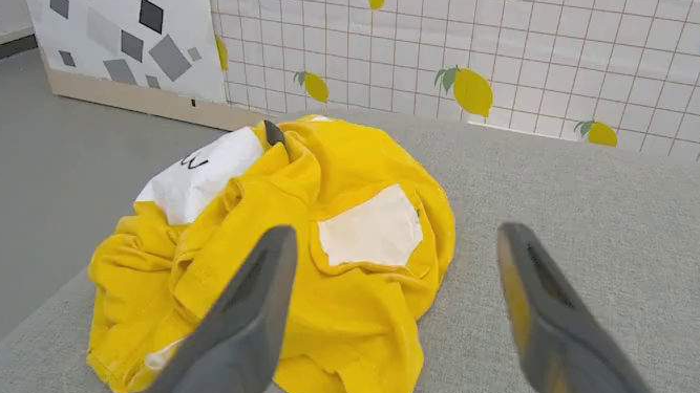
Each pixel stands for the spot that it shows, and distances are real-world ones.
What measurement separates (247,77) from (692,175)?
0.947 meters

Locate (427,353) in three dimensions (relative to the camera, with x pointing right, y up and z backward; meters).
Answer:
(0.039, -0.080, -0.258)

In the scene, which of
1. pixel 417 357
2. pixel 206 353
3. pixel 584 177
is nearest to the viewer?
pixel 206 353

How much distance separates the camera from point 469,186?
389mm

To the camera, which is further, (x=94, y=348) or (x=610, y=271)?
(x=610, y=271)

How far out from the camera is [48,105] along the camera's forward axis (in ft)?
4.618

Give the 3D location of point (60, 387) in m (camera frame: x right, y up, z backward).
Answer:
(-0.146, -0.097, -0.262)

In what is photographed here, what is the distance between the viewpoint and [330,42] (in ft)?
3.447

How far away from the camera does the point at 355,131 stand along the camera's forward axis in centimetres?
35.0

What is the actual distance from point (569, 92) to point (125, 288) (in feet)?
2.854

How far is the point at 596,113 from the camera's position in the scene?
3.035 feet

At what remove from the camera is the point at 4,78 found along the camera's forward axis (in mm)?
1570

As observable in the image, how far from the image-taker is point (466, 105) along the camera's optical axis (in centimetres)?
101.2

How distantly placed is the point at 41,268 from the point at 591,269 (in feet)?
2.861

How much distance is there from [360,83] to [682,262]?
0.835 meters

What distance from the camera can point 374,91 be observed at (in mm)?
1072

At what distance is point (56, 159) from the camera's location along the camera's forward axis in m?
1.164

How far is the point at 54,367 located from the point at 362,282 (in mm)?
170

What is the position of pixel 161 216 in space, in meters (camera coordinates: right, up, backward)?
(-0.112, -0.012, -0.310)

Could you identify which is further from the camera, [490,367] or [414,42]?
[414,42]

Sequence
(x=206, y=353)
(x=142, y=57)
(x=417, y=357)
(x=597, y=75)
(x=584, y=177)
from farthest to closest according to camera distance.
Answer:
1. (x=142, y=57)
2. (x=597, y=75)
3. (x=584, y=177)
4. (x=417, y=357)
5. (x=206, y=353)

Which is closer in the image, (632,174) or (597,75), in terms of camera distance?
(632,174)

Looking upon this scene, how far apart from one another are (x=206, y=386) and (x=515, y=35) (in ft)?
3.122
